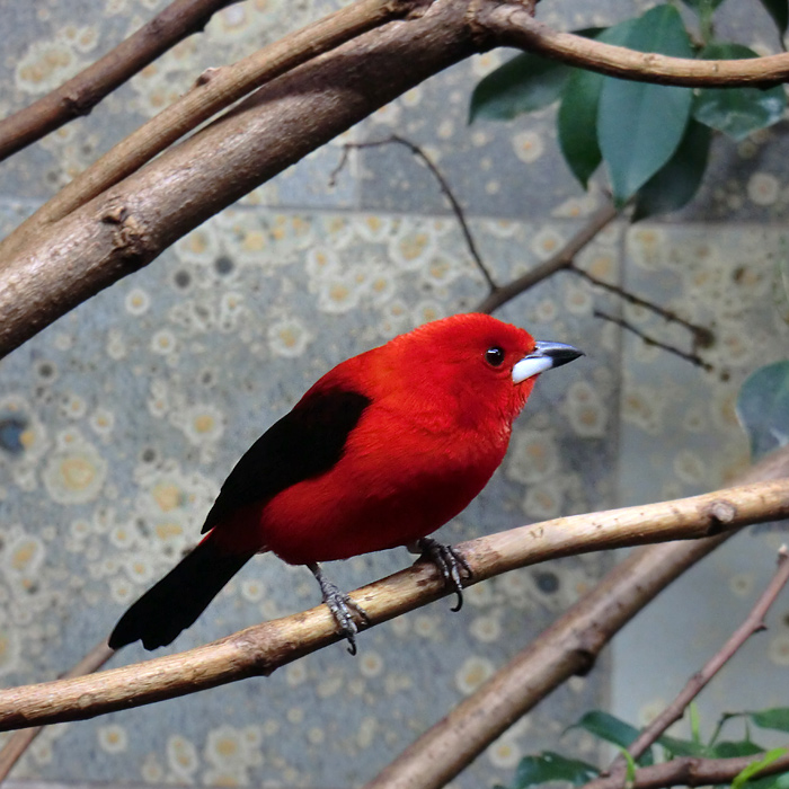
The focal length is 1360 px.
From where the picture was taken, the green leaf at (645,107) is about 52.6 cm away.
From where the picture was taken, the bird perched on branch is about 41.3 cm away.
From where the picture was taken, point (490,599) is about 67.9 cm away.
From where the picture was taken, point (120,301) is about 68.5 cm away.
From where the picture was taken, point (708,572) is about 67.8 cm away.
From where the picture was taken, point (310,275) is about 68.8 cm away.
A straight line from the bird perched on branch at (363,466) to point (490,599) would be 28.4 cm long.
